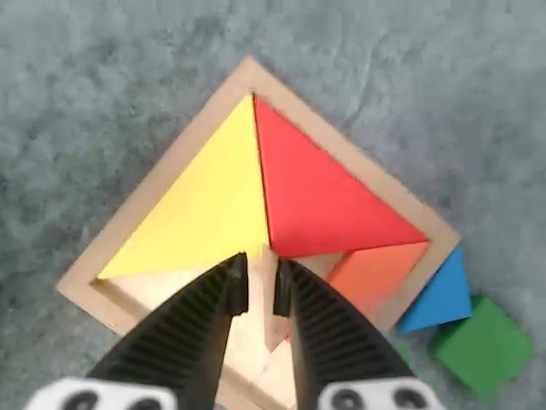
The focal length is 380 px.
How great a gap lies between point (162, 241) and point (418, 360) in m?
0.128

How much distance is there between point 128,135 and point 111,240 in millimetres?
44

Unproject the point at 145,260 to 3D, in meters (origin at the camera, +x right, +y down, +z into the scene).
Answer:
(-0.054, 0.022, 0.154)

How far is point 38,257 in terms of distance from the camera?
0.516 ft

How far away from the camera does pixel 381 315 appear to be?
167 mm

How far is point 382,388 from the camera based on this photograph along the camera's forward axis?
76 millimetres

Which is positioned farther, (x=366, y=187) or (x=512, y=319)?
(x=512, y=319)

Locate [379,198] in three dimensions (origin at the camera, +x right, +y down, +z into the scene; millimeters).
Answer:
(41, -3, 163)

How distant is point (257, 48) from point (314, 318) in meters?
0.119

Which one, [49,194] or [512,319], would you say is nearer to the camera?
[49,194]

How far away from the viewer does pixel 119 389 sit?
0.071 metres

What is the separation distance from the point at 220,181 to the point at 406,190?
0.079m

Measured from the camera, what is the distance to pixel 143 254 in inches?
6.05

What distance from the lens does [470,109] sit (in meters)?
0.178

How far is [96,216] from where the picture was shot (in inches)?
6.28

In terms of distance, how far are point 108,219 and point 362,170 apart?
0.108 m

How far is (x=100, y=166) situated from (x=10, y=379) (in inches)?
3.78

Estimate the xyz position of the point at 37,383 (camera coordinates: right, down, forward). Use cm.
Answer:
(-10.2, 7.4, 16.0)

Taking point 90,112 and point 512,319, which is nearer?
point 90,112

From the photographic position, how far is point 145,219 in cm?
15.3

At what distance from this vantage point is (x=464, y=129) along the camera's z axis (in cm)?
17.8
